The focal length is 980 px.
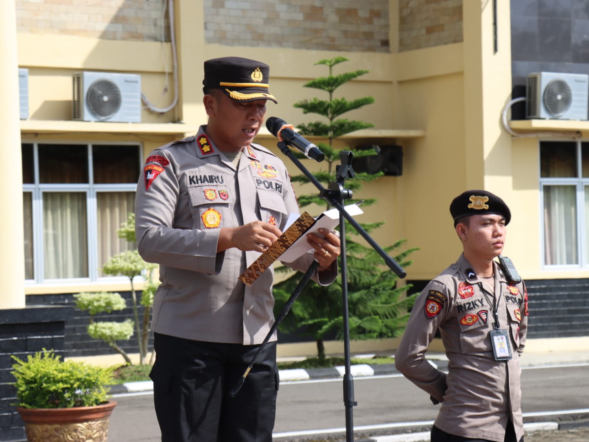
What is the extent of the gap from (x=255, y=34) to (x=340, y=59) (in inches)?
78.7

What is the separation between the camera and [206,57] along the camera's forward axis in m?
14.3

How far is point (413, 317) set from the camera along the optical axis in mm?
4490

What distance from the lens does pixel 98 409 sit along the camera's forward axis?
21.8 ft

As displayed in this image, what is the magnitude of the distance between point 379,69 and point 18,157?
29.6 feet

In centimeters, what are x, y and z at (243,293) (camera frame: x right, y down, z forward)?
(-20, 28, 381)

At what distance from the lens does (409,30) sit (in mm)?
15703

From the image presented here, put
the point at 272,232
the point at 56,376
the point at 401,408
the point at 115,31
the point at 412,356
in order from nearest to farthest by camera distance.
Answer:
the point at 272,232
the point at 412,356
the point at 56,376
the point at 401,408
the point at 115,31

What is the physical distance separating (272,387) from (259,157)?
0.96 m

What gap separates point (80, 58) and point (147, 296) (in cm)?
367

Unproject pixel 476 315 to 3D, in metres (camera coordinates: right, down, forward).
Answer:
(0.83, 0.43, 4.45)

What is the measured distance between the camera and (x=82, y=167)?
13.8 meters

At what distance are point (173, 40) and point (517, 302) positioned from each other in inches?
412

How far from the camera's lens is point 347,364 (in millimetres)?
3860

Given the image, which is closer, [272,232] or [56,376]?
[272,232]

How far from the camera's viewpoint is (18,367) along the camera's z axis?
6.90 m

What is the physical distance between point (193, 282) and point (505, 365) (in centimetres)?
157

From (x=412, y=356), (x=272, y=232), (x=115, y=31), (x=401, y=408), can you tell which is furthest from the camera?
(x=115, y=31)

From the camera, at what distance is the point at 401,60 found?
15837mm

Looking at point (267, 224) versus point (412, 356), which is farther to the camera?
point (412, 356)

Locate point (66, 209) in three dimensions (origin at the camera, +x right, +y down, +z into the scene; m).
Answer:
(-3.22, -0.16, 13.78)

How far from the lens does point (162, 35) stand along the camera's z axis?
14250mm
